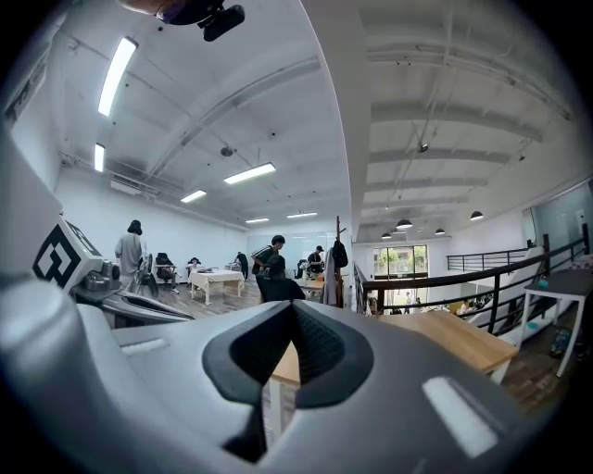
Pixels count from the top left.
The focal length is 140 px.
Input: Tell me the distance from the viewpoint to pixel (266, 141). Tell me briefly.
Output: Measured from the camera, pixel (266, 141) is 105.0 inches away.
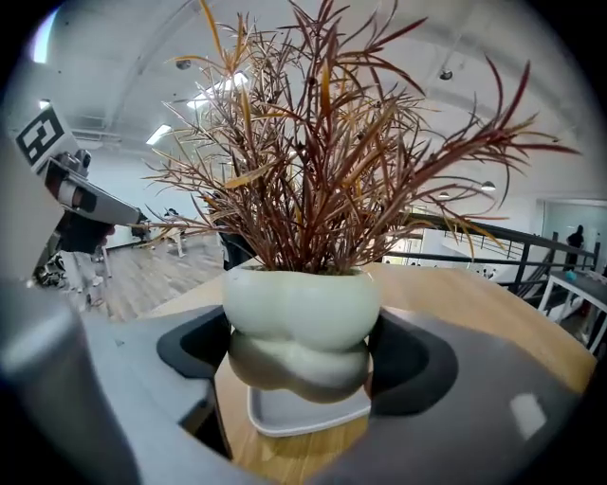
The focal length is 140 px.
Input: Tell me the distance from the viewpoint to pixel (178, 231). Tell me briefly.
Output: Measured from the camera, pixel (178, 231) is 96.7 inches away.
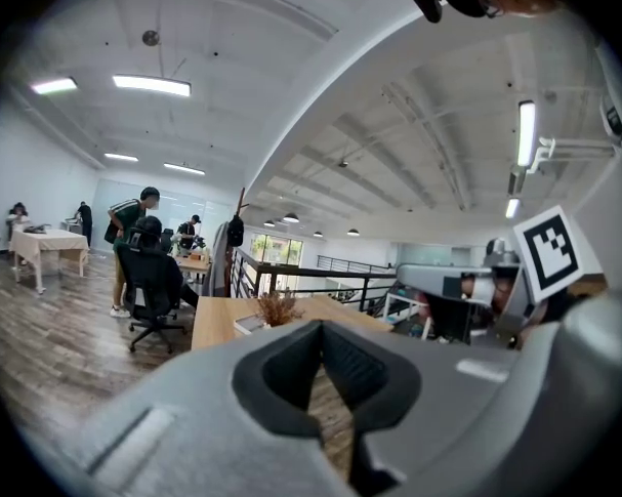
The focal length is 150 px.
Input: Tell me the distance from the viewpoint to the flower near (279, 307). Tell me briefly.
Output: Measured from the camera, the flower near (279, 307) is 25.1 inches away.
